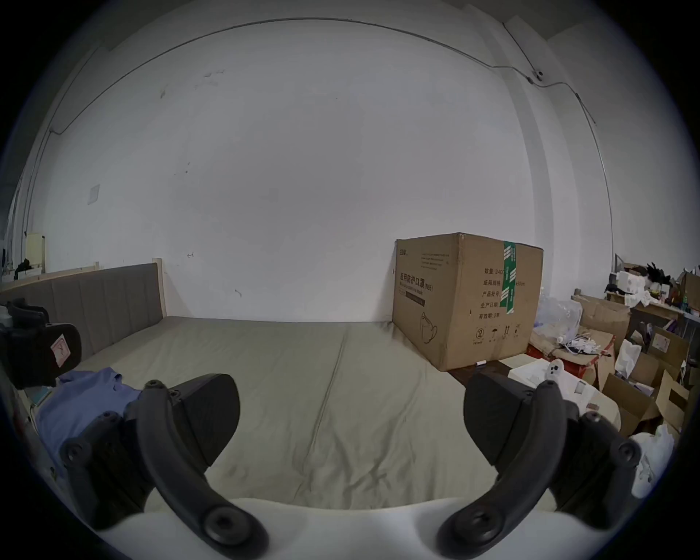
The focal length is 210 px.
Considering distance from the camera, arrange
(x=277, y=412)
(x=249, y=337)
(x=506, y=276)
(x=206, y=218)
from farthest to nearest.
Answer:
(x=206, y=218) → (x=249, y=337) → (x=506, y=276) → (x=277, y=412)

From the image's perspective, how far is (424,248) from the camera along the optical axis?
2.783 feet

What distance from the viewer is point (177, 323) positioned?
923 mm

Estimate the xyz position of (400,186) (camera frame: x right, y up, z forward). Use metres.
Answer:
(0.299, 0.557, 1.130)

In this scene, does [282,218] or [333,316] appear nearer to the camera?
[282,218]

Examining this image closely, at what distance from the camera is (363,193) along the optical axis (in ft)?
3.663

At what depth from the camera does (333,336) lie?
0.974 m

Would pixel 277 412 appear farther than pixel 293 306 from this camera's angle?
No

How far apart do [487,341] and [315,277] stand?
913 mm

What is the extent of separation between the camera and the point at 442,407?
0.467 m

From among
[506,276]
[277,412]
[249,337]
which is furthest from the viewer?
[249,337]

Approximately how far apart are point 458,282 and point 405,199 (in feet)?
2.351

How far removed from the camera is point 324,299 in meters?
1.183

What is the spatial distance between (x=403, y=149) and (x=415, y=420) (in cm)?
134.6

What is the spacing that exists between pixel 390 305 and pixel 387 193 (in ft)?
2.220

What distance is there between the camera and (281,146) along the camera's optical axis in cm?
100.8

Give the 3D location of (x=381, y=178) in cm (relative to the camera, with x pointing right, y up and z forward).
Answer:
(18.5, 59.7, 111.1)

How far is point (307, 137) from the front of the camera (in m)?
1.017

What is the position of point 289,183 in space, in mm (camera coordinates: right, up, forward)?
(-339, 548, 1053)

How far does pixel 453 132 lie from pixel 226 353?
1.836m

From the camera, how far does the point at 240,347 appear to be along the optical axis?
773 millimetres

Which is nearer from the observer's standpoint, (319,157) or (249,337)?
(249,337)

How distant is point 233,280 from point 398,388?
103.4cm
